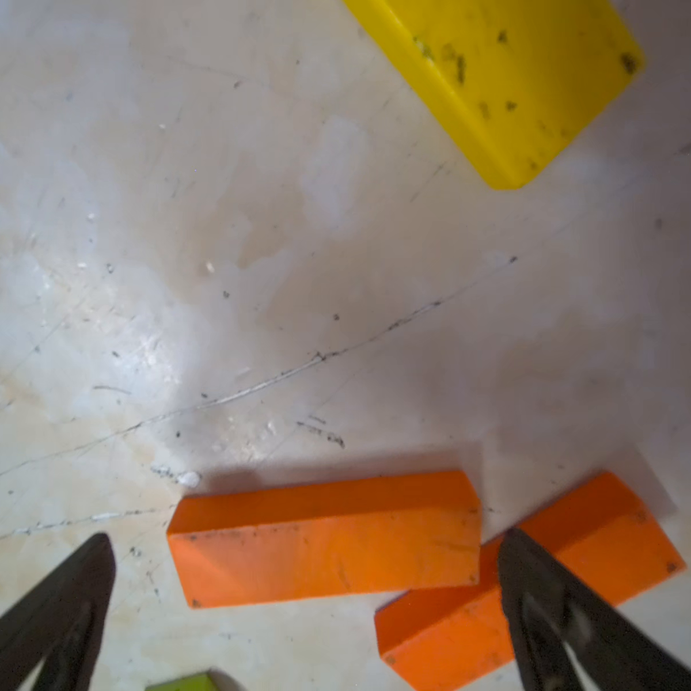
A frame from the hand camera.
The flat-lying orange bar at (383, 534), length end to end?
9.0 cm
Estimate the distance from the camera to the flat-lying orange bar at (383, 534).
11.1 cm
